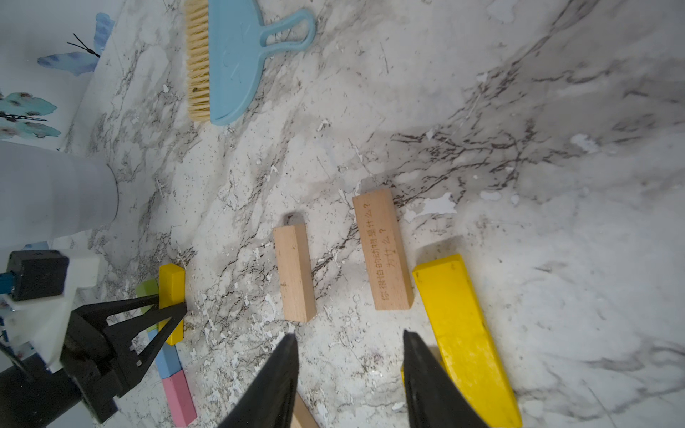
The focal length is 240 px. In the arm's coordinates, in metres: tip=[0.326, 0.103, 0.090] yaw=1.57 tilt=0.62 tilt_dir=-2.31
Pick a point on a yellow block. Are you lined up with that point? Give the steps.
Yellow block: at (474, 367)
Going straight down, the gripper lands at: (396, 288)
Gap right in the picture ≈ 0.047 m
Gap up in the picture ≈ -0.036 m
Picture right, in the arm's axes = (cos(yaw), sin(yaw)) = (cos(1.57), sin(1.57)) = (0.001, 1.000)
Picture up, in the arm's axes = (-sin(yaw), cos(yaw)) = (-1.000, 0.001)
Move = gap right × picture right + gap up × picture up = 0.047 × (0.001, 1.000) + (-0.036) × (-1.000, 0.001) = (0.036, 0.047) m
Target = tip + move = (0.326, 0.103) + (0.036, 0.047) = (0.362, 0.150) m
Distance to move = √(0.036² + 0.047²) = 0.059 m
Lined up (within 0.02 m)? 0.059 ≥ 0.02, so no
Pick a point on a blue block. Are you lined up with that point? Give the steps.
Blue block: at (167, 361)
Going straight down, the gripper lands at: (396, 288)
Gap right in the picture ≈ -0.297 m
Gap up in the picture ≈ -0.145 m
Picture right, in the arm's axes = (cos(yaw), sin(yaw)) = (cos(1.57), sin(1.57)) = (0.001, 1.000)
Picture up, in the arm's axes = (-sin(yaw), cos(yaw)) = (-1.000, 0.001)
Move = gap right × picture right + gap up × picture up = -0.297 × (0.001, 1.000) + (-0.145) × (-1.000, 0.001) = (0.145, -0.297) m
Target = tip + move = (0.326, 0.103) + (0.145, -0.297) = (0.471, -0.194) m
Distance to move = √(0.145² + (-0.297)²) = 0.331 m
Lined up (within 0.02 m)? 0.331 ≥ 0.02, so no
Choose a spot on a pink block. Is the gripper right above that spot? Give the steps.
Pink block: at (179, 398)
Going straight down, the gripper lands at: (396, 288)
Gap right in the picture ≈ -0.276 m
Gap up in the picture ≈ -0.185 m
Picture right, in the arm's axes = (cos(yaw), sin(yaw)) = (cos(1.57), sin(1.57)) = (0.001, 1.000)
Picture up, in the arm's axes = (-sin(yaw), cos(yaw)) = (-1.000, 0.001)
Move = gap right × picture right + gap up × picture up = -0.276 × (0.001, 1.000) + (-0.185) × (-1.000, 0.001) = (0.185, -0.276) m
Target = tip + move = (0.326, 0.103) + (0.185, -0.276) = (0.511, -0.173) m
Distance to move = √(0.185² + (-0.276)²) = 0.332 m
Lined up (within 0.02 m)? 0.332 ≥ 0.02, so no
